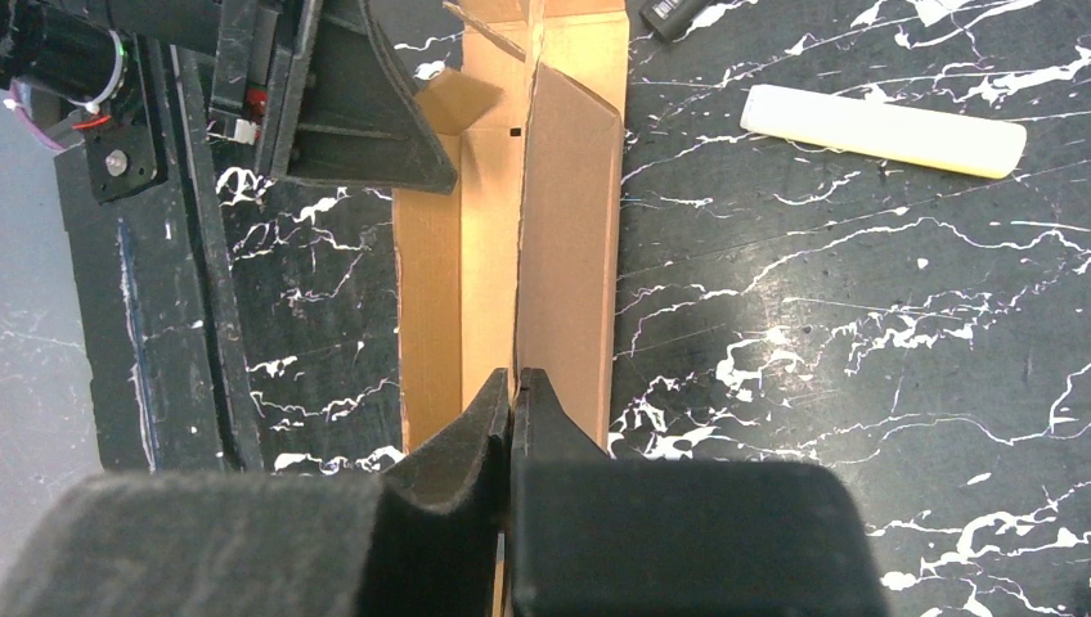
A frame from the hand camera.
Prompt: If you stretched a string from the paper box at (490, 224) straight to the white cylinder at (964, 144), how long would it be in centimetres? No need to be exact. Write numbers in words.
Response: Twenty-two centimetres.

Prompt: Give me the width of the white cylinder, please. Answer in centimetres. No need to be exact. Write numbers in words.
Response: Two centimetres.

